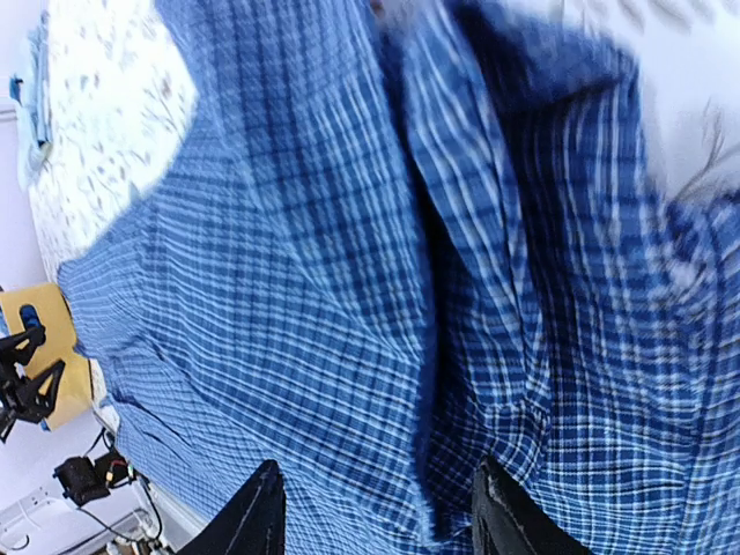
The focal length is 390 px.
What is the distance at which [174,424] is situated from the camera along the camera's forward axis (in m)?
0.265

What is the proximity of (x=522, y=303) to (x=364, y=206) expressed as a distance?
0.056m

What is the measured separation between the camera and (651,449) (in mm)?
80

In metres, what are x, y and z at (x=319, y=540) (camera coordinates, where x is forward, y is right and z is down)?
(0.205, -0.032, 0.164)

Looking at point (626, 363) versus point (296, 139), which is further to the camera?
point (296, 139)

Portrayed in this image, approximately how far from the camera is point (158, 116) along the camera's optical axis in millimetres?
198

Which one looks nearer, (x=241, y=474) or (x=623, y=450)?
(x=623, y=450)

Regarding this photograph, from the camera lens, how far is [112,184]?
26.4 centimetres

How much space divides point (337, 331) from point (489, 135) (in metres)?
0.095

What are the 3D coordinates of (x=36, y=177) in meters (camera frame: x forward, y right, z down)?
(0.504, -0.591, -0.173)

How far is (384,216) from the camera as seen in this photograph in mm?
111

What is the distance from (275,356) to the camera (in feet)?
0.506

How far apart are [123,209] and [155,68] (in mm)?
121

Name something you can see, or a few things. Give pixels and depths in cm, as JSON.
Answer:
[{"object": "checked cloth", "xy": [301, 266], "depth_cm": 11.9}]

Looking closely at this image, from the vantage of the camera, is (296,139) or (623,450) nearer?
(623,450)

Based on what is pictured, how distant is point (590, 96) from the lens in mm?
68

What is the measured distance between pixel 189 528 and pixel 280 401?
58.4cm

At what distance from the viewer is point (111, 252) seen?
215mm
